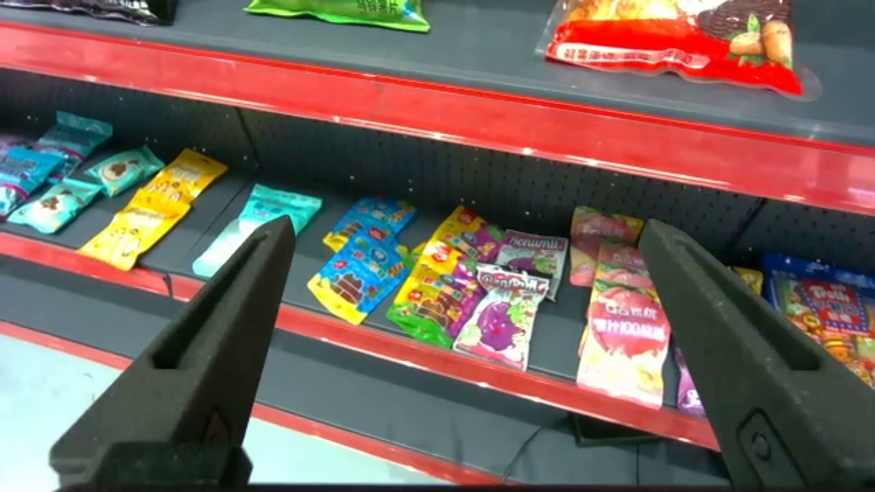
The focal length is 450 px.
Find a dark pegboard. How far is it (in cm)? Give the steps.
Location: (524, 190)
Opposite edges: (254, 146), (738, 230)
Span in pixels = sqrt((738 - 254)**2 + (230 - 146)**2) = 491 px
Physical span ~ 85.6 cm
Distance = focal length * physical span / span in pixels = 450 * 85.6 / 491 = 78.5 cm
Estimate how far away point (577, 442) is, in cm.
93.7
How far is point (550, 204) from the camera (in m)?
0.77
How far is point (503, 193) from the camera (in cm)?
78.4
